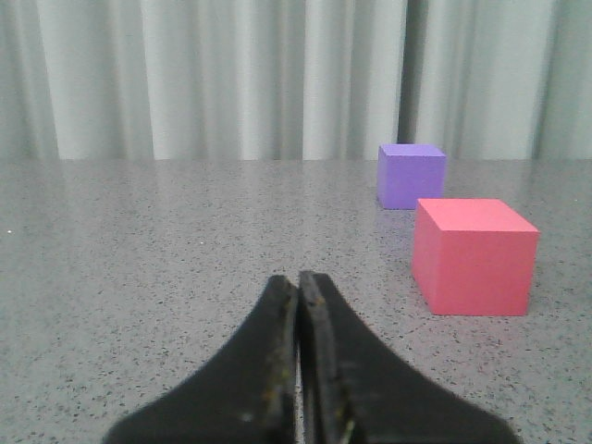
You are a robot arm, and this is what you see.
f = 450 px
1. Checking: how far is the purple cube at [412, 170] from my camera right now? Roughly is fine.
about 48 cm
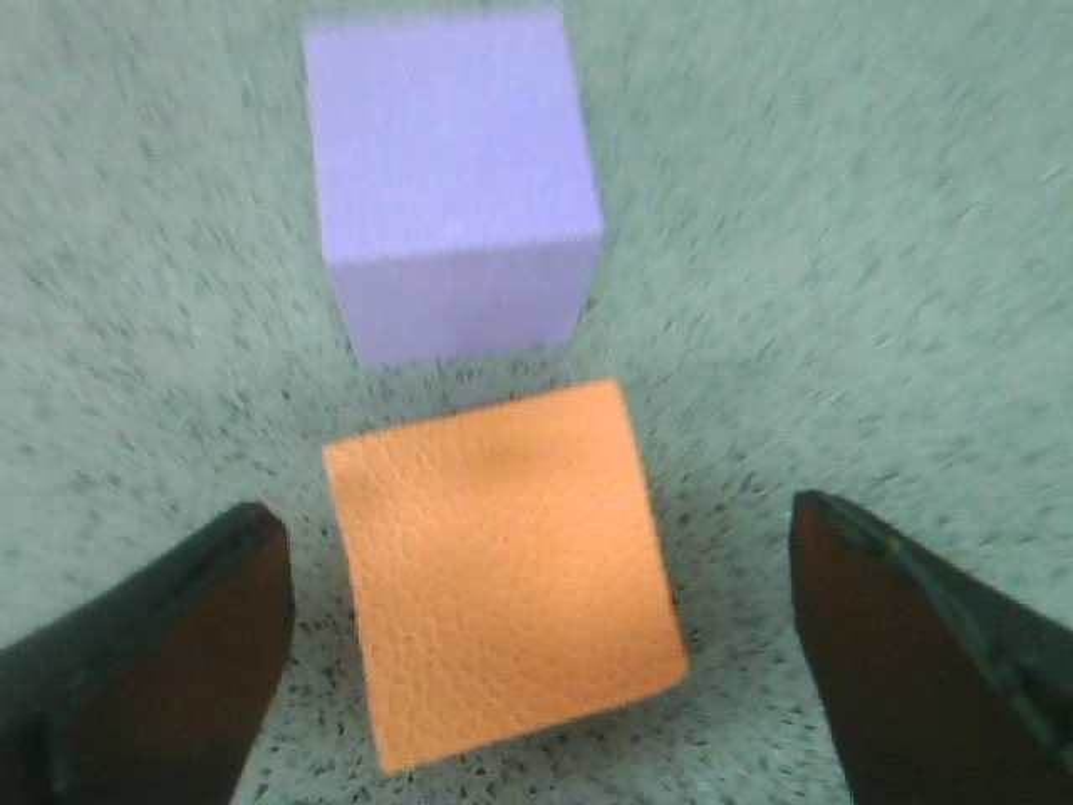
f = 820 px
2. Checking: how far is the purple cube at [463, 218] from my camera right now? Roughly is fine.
about 18 cm
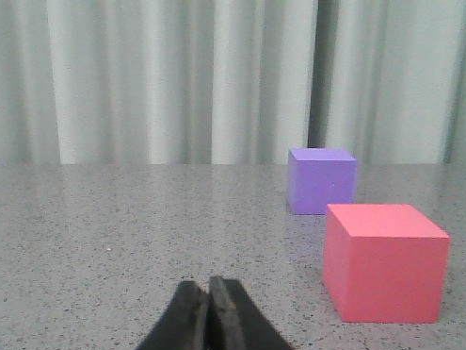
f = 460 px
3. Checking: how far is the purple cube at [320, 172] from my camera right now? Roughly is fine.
about 48 cm
